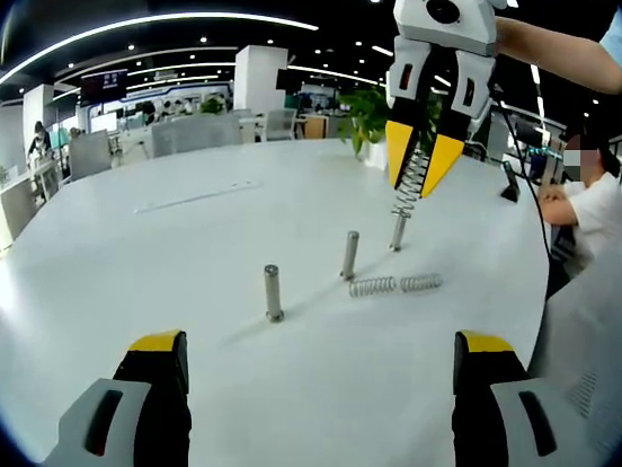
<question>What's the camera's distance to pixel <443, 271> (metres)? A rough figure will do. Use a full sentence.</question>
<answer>The estimated depth of pixel <443, 271> from the camera is 0.28 metres.</answer>
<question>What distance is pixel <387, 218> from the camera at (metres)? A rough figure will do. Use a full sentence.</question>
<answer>Pixel <387, 218> is at a depth of 0.41 metres.</answer>
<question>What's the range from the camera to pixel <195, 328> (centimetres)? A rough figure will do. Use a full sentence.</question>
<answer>Pixel <195, 328> sits 19 centimetres from the camera.</answer>
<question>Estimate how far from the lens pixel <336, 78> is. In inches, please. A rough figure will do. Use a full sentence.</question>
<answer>Pixel <336, 78> sits 217 inches from the camera.</answer>
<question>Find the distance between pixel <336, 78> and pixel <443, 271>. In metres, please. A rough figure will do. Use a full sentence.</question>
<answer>In the real scene, pixel <336, 78> and pixel <443, 271> are separated by 6.76 metres, point to point.</answer>
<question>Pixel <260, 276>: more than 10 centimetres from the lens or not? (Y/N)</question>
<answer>Y</answer>
